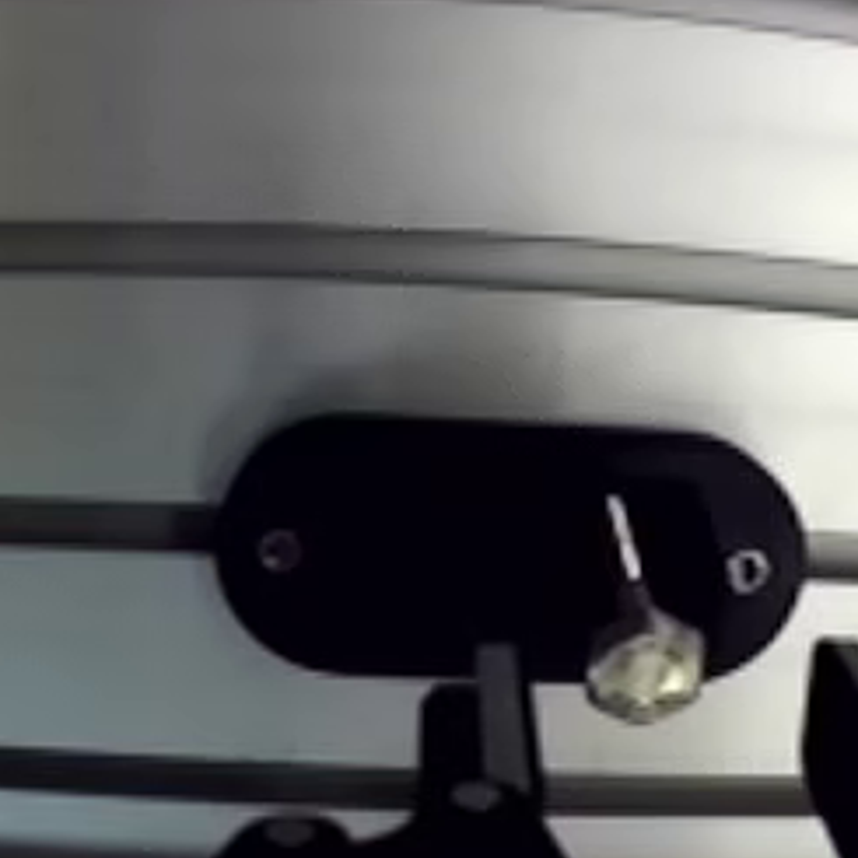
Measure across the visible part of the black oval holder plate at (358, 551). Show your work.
True size ≈ 10.5 cm
Edge pixels: (208, 537), (802, 565)
Apparent size = √((802 - 208)² + (565 - 537)²) = 595 px
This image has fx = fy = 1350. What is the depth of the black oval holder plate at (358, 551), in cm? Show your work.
Distance = focal length · true size / apparent size = 1350 · 10.5 / 595 = 23.8 cm
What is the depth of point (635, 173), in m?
0.222
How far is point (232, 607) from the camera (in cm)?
23.1
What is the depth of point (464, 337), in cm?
23.0
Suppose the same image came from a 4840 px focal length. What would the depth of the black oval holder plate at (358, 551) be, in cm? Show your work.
Distance = focal length · true size / apparent size = 4840 · 10.5 / 595 = 85.4 cm
